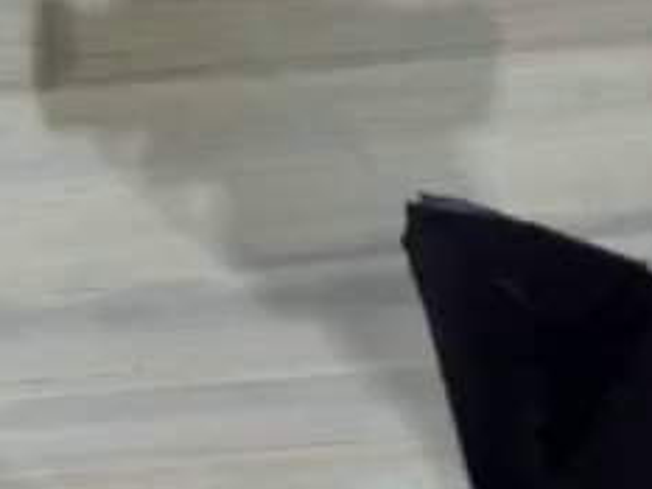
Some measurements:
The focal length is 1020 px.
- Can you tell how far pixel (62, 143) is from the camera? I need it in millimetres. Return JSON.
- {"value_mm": 439}
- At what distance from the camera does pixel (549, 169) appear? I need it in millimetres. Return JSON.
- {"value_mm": 482}
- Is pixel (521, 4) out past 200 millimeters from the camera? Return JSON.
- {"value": true}
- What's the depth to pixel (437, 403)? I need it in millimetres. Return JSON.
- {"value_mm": 507}
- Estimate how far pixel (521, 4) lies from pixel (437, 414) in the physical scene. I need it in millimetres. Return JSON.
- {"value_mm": 195}
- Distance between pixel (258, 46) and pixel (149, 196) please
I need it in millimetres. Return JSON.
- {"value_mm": 83}
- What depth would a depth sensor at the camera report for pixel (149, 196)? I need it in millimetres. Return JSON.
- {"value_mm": 453}
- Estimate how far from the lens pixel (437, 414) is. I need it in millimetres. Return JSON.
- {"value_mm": 508}
